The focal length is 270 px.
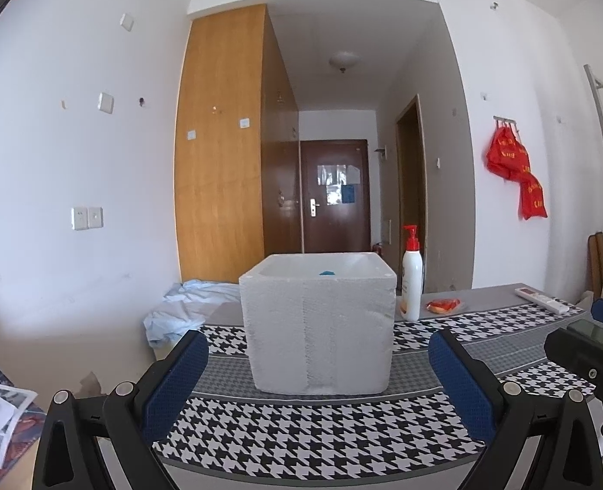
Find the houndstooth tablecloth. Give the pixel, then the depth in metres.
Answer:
(316, 437), 0.232 metres

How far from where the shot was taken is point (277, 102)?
203.4cm

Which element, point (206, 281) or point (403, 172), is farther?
point (403, 172)

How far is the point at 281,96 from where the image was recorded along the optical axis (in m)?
2.193

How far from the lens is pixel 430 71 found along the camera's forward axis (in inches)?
64.76

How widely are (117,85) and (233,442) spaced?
1444 mm

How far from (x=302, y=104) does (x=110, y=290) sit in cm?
358.0

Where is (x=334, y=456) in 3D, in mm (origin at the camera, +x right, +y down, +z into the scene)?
(29, 210, 202)

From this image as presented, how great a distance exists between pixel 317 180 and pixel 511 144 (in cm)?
301.3

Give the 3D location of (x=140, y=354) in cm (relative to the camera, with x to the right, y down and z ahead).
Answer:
(-83.7, 55.0, 111.0)

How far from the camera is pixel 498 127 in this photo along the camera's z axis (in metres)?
1.227

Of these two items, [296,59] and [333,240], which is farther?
[333,240]

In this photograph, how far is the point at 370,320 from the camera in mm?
282

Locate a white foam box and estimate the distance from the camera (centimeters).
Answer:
[319,328], 29.0 centimeters

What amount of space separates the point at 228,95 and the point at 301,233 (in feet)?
8.649

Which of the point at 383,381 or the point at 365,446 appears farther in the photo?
the point at 383,381

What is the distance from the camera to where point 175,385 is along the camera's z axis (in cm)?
7.7

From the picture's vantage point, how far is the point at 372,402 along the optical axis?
0.282 meters

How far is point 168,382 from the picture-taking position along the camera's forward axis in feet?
0.243
